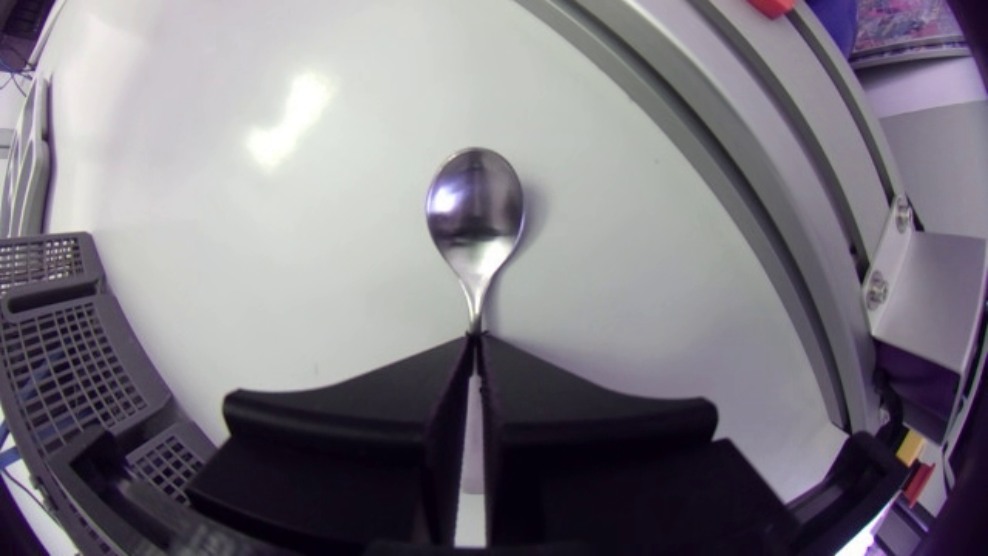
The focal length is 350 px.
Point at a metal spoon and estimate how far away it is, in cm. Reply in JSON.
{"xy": [474, 200], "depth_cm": 9.9}
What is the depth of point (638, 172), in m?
0.107
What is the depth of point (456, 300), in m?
0.115
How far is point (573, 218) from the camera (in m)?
0.110
